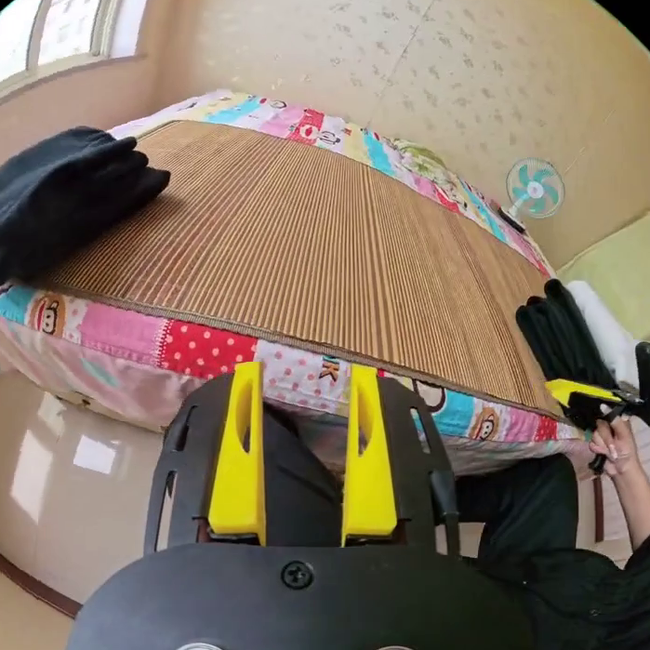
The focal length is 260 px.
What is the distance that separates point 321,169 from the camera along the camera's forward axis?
2.476 feet

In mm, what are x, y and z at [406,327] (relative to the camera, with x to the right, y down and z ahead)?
(140, 2, 440)

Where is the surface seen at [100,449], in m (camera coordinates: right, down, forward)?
(-0.791, 0.403, 0.637)

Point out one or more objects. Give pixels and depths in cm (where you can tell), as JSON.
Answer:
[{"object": "fan", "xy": [536, 188]}, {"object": "patchwork bedding", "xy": [167, 344], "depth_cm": 29.1}, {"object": "black long sleeve", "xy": [46, 202]}, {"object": "bamboo mat", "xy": [306, 251], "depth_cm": 46.8}]

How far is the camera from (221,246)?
0.41 m

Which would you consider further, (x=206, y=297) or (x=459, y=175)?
(x=459, y=175)

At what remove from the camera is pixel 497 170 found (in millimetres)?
1486

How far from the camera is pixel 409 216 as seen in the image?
0.77 meters

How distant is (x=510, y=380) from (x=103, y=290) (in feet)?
2.48

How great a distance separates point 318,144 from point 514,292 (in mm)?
902

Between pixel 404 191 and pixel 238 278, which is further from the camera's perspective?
pixel 404 191

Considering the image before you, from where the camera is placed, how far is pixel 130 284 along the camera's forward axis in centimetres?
31.3

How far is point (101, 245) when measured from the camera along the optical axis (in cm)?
33.9

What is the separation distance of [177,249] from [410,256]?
494 millimetres

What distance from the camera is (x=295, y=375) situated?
12.82 inches

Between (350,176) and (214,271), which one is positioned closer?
(214,271)

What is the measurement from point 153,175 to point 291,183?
1.106 feet

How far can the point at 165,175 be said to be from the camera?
42.5 cm
